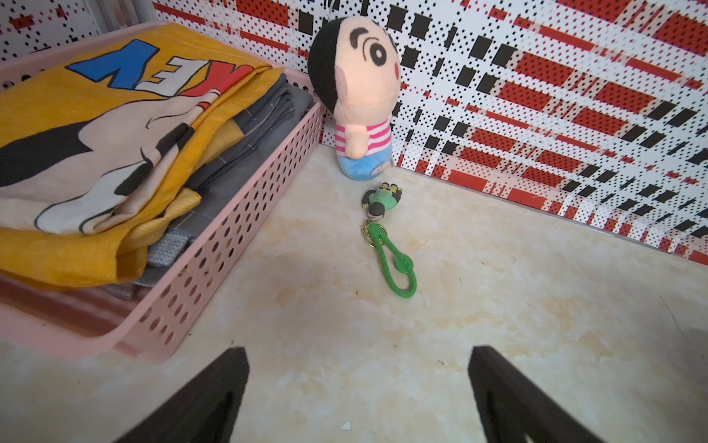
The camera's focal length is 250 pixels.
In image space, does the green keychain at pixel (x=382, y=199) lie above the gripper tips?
Yes.

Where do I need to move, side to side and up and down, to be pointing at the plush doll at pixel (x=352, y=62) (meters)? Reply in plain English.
The alignment correction needed for the plush doll at pixel (x=352, y=62) in the gripper frame is 0.005 metres left and 0.106 metres up.

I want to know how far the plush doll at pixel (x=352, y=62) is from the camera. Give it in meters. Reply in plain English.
The camera depth at the plush doll at pixel (x=352, y=62) is 0.243 metres.

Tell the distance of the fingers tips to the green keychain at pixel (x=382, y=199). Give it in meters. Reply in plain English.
From the end effector fingertips to the green keychain at pixel (x=382, y=199) it is 0.239 metres.

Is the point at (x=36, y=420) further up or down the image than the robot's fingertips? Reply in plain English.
In the image, the point at (x=36, y=420) appears further down.

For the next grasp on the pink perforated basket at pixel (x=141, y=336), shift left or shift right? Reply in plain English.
The pink perforated basket at pixel (x=141, y=336) lies to the gripper's left.

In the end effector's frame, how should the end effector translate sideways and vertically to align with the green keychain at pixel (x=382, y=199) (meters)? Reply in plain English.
The sideways and vertical offset from the gripper's axis to the green keychain at pixel (x=382, y=199) is 0.032 metres right and 0.036 metres down.

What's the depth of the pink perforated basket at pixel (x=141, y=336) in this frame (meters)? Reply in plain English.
The range from the camera to the pink perforated basket at pixel (x=141, y=336) is 0.146 metres.

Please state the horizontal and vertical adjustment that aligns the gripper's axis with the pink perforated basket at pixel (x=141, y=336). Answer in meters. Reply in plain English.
To line the gripper up with the pink perforated basket at pixel (x=141, y=336) in its own frame, it should move 0.127 metres left and 0.035 metres down.

